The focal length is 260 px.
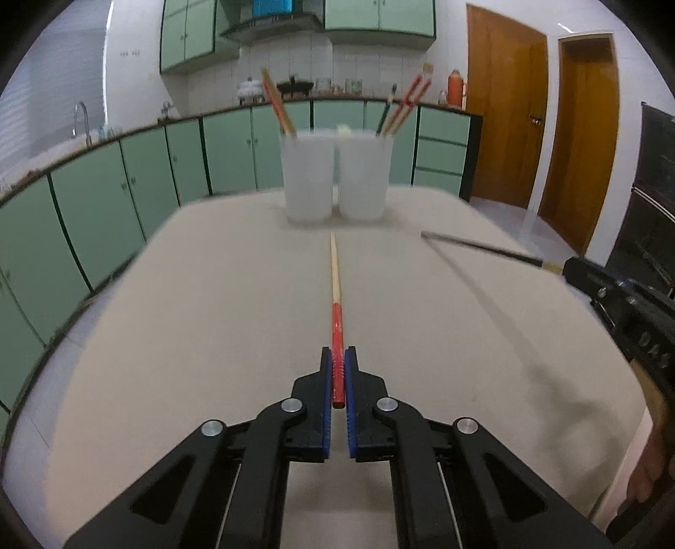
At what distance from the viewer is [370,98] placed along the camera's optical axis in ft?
4.528

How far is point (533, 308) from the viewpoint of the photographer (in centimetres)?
21.5

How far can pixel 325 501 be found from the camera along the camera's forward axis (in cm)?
10.0

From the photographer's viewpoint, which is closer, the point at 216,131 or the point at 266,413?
the point at 266,413

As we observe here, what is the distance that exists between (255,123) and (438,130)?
1.317 meters

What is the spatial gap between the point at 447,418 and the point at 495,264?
0.217m

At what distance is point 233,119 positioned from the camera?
155.2 centimetres

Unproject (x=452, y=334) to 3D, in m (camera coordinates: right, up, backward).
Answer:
(0.092, -0.038, -0.192)

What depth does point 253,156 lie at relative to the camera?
68.56 inches

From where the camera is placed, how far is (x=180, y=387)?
148mm

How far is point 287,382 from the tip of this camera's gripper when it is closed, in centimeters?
5.2

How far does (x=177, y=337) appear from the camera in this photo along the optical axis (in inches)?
7.22

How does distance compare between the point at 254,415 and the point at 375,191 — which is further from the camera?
the point at 375,191

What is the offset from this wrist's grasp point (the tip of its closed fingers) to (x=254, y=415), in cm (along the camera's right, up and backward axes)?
(-5.1, -4.3, -0.8)

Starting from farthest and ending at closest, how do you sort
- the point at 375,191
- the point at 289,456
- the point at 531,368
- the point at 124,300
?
the point at 375,191 → the point at 124,300 → the point at 531,368 → the point at 289,456

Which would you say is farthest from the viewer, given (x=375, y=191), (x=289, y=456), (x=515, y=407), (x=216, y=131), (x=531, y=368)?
(x=216, y=131)

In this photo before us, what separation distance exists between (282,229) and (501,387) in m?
0.305

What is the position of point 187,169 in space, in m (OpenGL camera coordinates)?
(-1.142, 0.900, -1.583)

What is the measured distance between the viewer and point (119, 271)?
3.639 ft

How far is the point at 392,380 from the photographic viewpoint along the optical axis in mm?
161

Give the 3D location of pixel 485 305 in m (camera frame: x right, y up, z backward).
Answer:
(0.142, -0.017, -0.219)

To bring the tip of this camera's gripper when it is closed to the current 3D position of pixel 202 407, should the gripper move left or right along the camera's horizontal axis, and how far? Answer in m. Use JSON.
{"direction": "left", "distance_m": 0.088}

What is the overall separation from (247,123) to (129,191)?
3.271ft

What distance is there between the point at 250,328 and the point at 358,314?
0.289 feet

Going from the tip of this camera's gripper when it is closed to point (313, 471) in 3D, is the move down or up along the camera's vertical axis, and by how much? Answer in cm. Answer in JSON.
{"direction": "down", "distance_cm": 6.4}

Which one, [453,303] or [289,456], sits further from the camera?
[453,303]

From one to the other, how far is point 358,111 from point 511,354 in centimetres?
178.2
